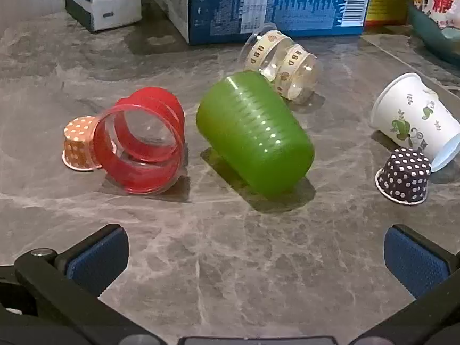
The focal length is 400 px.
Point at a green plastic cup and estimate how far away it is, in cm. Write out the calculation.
Position in the image: (248, 123)
Edge pixels: (214, 85), (297, 181)
Apparent size = sqrt((297 - 214)**2 + (181 - 85)**2) = 127 px
Physical size ~ 9.7 cm
Depth = focal length * physical size / apparent size = 400 * 9.7 / 127 = 30.6 cm
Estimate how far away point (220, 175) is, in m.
0.32
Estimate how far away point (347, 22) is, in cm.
60.8
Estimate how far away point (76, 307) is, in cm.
6.8
